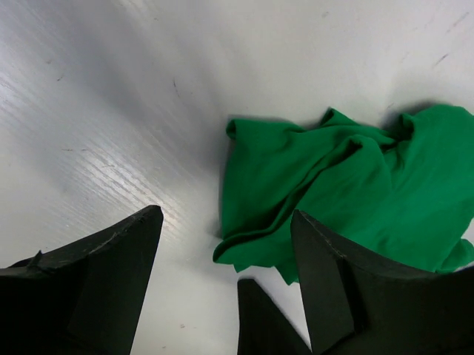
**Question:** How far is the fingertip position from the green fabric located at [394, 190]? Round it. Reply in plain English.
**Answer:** From the fingertips, the distance to the green fabric located at [394, 190] comes to 18 centimeters.

